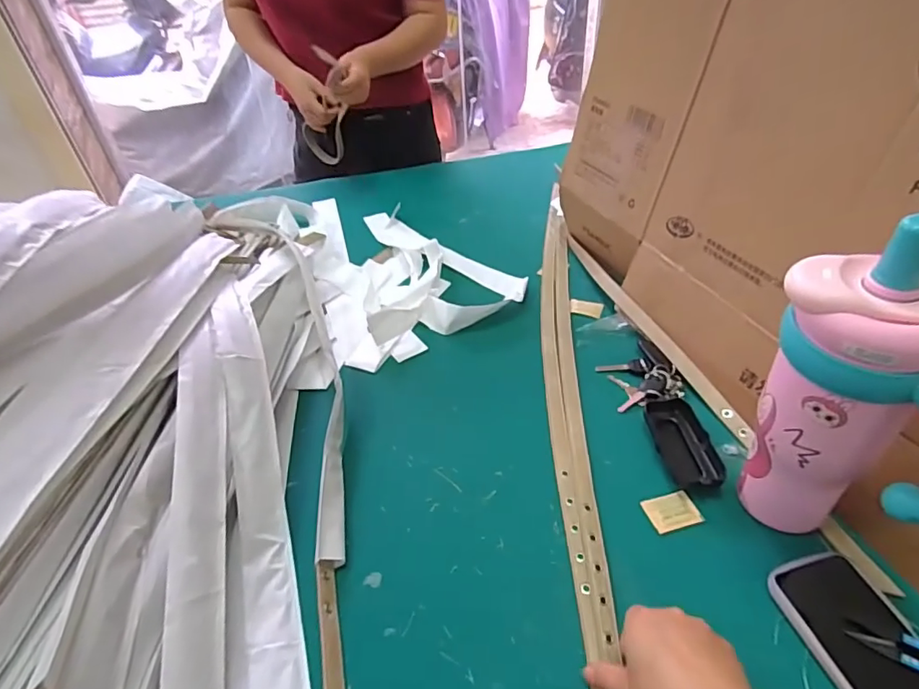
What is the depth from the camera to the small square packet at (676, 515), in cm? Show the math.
Opposite edges: (648, 519), (695, 505)
Real span parallel to the image plane ~ 4.7 cm
Span in pixels = sqrt((695 - 648)**2 + (519 - 505)**2) = 49 px
Focal length ~ 530 px
Depth = focal length * real span / span in pixels = 530 * 4.7 / 49 = 50.8 cm
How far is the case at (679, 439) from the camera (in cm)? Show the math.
Opposite edges: (659, 399), (704, 488)
Real span parallel to the image plane ~ 10.5 cm
Span in pixels = sqrt((704 - 659)**2 + (488 - 399)**2) = 100 px
Depth = focal length * real span / span in pixels = 530 * 10.5 / 100 = 55.6 cm
